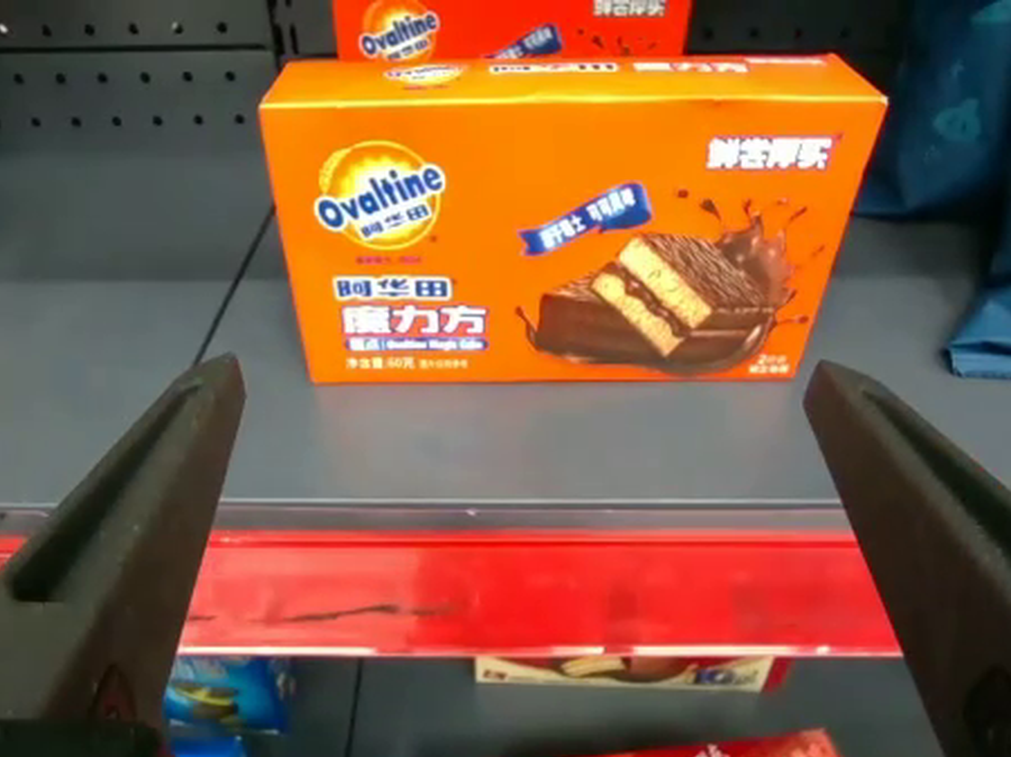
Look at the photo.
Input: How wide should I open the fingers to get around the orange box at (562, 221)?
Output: about 108 mm
